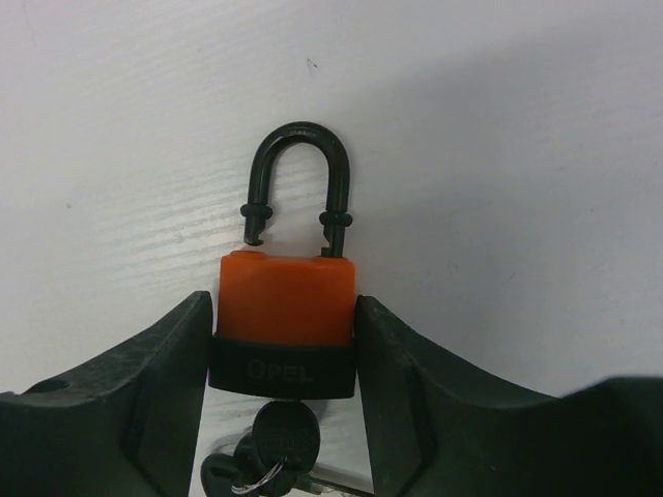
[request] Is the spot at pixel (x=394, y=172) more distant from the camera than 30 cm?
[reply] No.
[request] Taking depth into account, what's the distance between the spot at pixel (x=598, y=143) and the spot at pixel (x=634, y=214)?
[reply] 2.4 cm.
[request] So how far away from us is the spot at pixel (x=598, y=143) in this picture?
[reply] 14.0 cm.
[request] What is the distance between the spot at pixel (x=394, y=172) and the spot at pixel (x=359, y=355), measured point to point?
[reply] 5.8 cm.
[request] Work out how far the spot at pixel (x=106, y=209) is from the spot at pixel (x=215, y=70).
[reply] 6.1 cm.
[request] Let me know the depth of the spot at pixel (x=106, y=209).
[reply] 15.1 cm.
